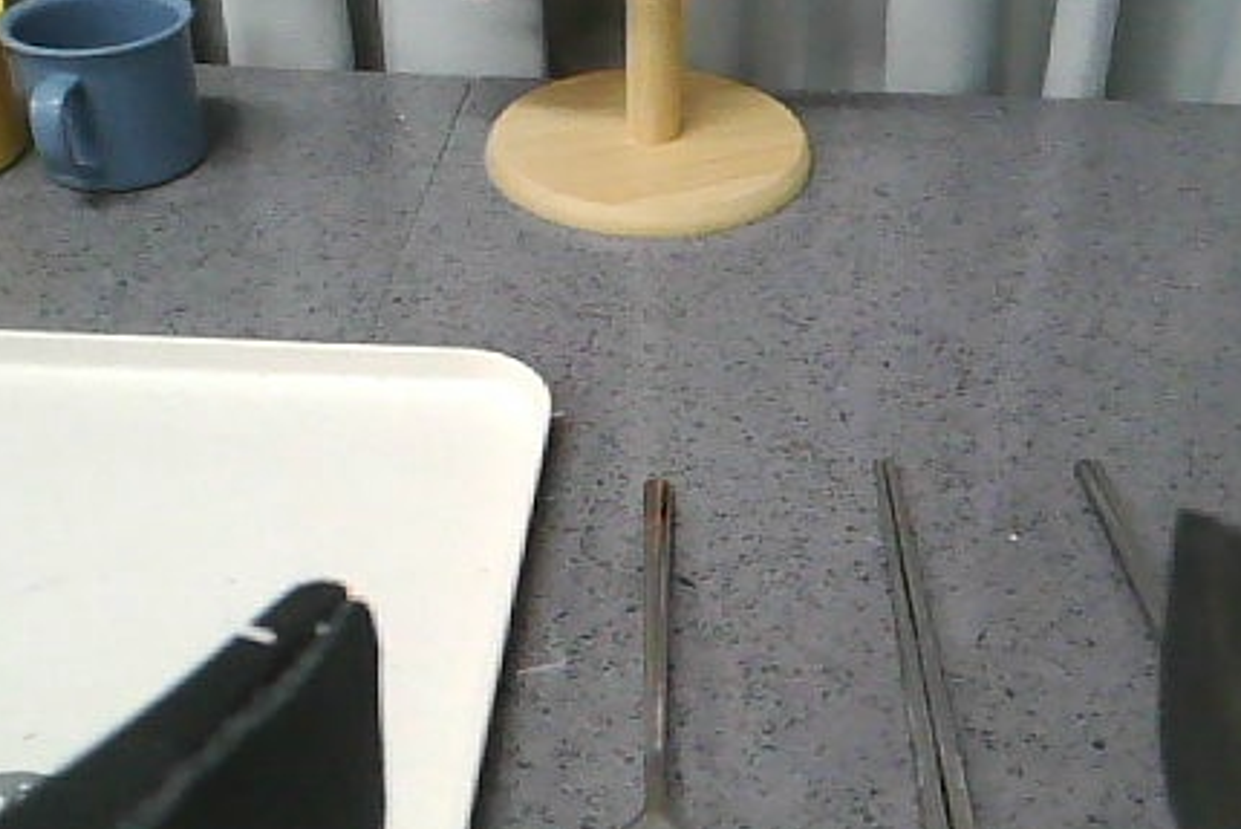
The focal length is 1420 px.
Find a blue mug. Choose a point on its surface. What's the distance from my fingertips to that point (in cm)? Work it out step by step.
Where the fingertips would meet: pixel (789, 674), depth ~ 11.7 cm
Blue mug: pixel (105, 70), depth ~ 58.3 cm
Ahead = object depth - fingertip depth = 58.3 - 11.7 = 46.6 cm
Right of the fingertips ~ -26.7 cm
Down from the fingertips ~ -11.9 cm
Straight-line distance = sqrt(ahead**2 + right**2 + down**2) = sqrt(46.6**2 + (-26.7)**2 + (-11.9)**2) = 55.0 cm
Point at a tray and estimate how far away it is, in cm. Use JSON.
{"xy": [85, 506], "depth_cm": 44.3}
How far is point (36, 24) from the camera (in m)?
0.606
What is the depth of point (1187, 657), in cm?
11.1
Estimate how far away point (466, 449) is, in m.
0.473
